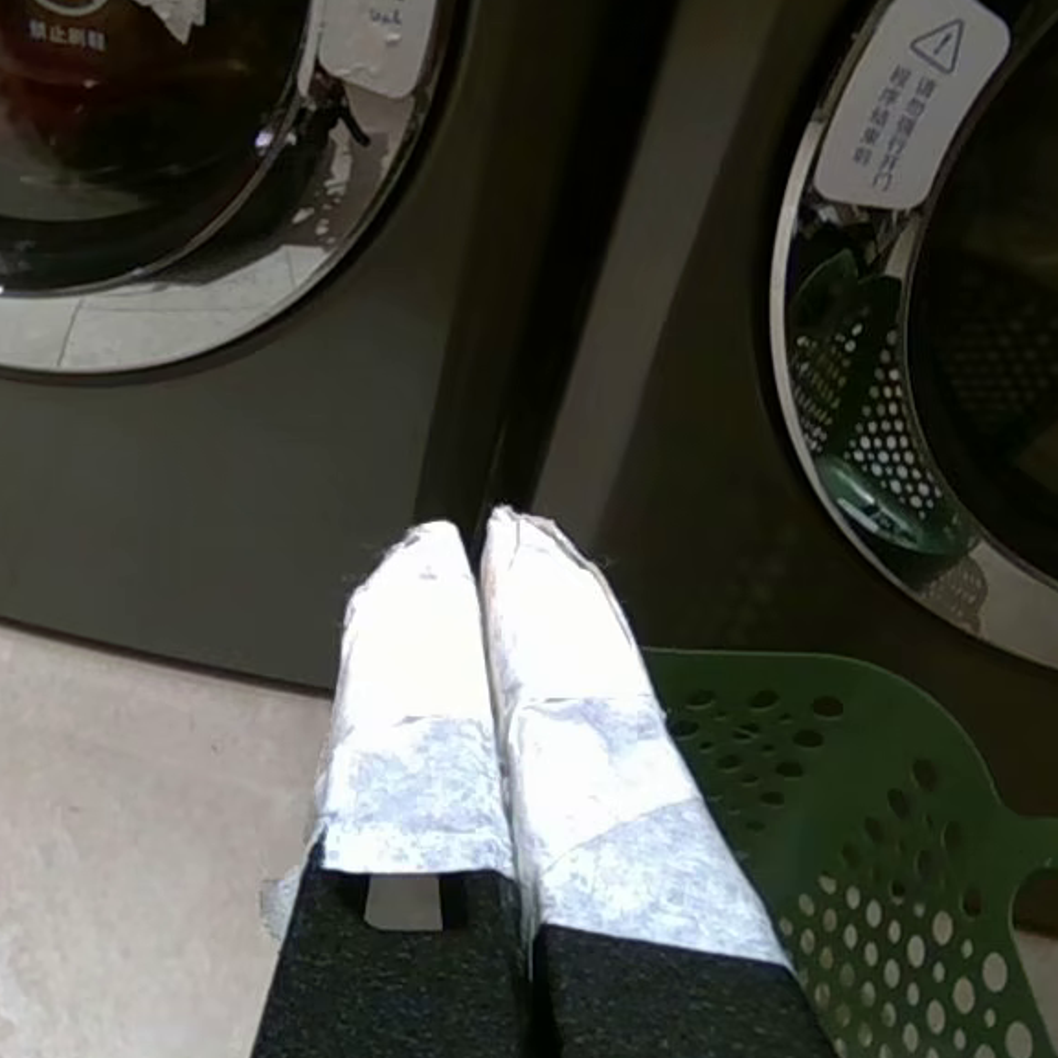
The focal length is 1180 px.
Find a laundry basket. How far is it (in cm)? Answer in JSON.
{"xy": [882, 845], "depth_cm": 69.9}
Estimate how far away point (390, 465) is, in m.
0.775
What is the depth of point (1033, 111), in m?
0.492
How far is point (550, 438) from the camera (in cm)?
73.8
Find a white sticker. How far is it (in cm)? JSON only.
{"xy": [939, 37], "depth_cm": 48.0}
